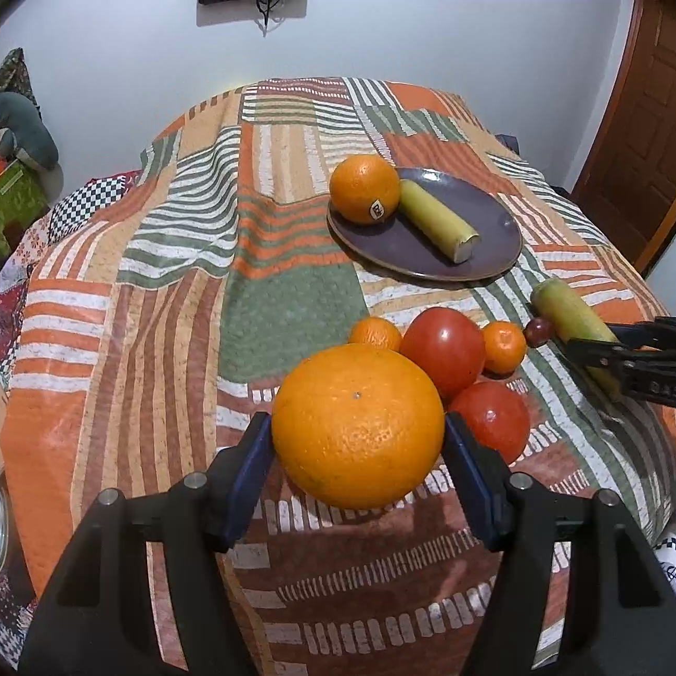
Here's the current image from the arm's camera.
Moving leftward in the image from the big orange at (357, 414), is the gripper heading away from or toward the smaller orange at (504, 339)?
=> Away from.
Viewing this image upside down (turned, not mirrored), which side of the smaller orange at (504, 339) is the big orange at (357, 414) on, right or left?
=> Right.
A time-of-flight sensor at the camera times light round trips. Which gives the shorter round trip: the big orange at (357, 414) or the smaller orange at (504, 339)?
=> The big orange.
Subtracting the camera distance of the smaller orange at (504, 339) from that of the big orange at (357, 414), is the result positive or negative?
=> Negative.
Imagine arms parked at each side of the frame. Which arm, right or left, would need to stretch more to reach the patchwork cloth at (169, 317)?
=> Right.
